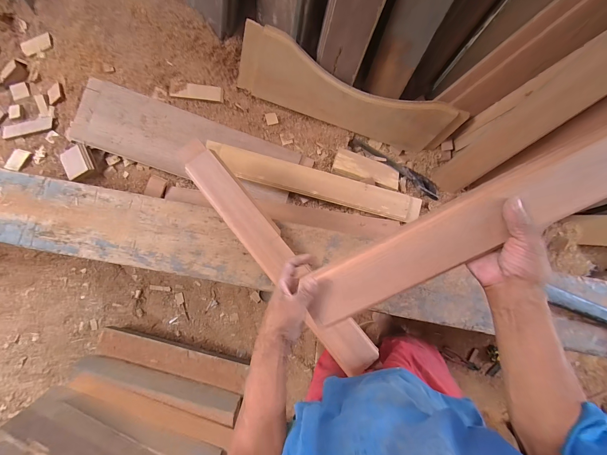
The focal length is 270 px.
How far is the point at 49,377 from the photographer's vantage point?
125.5 cm

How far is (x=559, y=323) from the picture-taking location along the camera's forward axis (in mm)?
659

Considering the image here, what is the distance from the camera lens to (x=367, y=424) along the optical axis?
32.2cm

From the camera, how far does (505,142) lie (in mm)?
791

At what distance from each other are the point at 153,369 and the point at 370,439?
1119 mm

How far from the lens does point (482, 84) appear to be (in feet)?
2.54

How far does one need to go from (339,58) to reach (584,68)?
0.57 meters

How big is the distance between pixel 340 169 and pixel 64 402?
123.8cm

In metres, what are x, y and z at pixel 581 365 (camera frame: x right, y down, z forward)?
(1.277, 0.634, 1.218)

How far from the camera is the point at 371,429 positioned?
319 mm

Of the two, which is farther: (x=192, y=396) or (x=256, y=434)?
(x=192, y=396)

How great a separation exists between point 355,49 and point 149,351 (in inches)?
53.46

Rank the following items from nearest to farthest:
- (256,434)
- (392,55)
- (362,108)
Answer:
1. (256,434)
2. (392,55)
3. (362,108)

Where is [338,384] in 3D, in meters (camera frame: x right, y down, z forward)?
(0.068, 0.308, 0.521)

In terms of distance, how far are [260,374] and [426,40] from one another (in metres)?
0.85

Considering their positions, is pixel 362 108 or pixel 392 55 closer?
pixel 392 55

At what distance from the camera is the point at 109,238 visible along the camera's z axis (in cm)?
66.0

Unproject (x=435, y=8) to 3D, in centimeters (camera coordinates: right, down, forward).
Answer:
(30.7, -51.0, 61.8)

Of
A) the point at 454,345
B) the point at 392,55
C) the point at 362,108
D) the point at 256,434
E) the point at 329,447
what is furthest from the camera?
the point at 454,345

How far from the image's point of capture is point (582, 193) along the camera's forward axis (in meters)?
0.37

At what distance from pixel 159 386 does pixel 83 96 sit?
1.08m

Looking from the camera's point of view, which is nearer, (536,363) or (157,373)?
(536,363)

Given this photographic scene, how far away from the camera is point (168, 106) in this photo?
83.8cm
